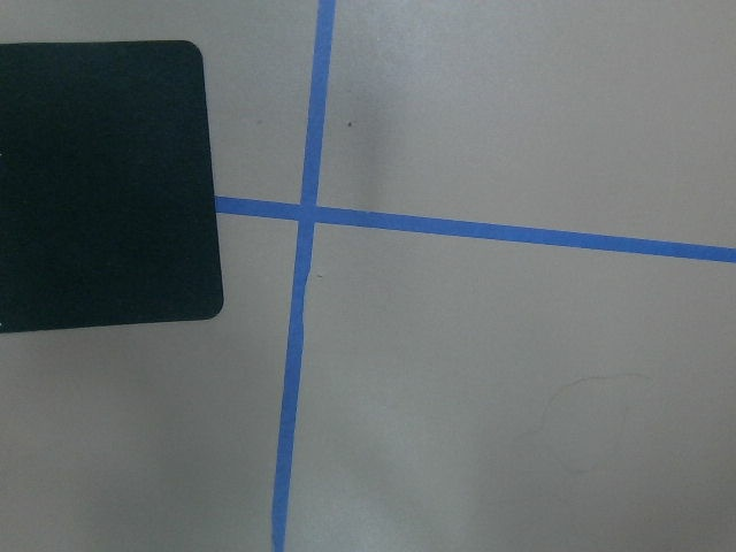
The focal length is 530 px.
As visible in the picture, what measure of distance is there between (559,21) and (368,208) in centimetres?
16.9

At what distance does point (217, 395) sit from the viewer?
333mm

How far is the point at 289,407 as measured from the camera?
340 mm

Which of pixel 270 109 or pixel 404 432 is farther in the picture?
pixel 404 432

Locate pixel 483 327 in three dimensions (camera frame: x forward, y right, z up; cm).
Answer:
(35.1, 7.6, -3.5)

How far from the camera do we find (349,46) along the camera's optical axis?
12.61 inches

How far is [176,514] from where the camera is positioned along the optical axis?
338mm

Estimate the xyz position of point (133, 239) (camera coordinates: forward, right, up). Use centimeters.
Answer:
(31.6, -13.9, 2.0)

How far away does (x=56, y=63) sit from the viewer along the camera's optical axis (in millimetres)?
300

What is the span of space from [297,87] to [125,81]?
98 mm

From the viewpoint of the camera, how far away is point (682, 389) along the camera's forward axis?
0.38m

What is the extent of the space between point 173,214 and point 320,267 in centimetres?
9.3

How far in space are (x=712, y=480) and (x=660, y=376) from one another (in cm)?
9.4

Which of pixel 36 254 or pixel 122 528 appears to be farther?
pixel 122 528

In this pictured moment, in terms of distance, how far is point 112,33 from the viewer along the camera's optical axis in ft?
0.99

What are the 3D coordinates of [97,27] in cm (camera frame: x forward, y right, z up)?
(30.2, -15.5, 14.1)

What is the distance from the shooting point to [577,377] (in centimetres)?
36.4

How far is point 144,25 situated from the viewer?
30.5cm

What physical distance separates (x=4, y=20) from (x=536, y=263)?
0.35 meters

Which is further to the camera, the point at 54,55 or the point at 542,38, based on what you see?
the point at 542,38

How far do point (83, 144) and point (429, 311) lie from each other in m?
0.23
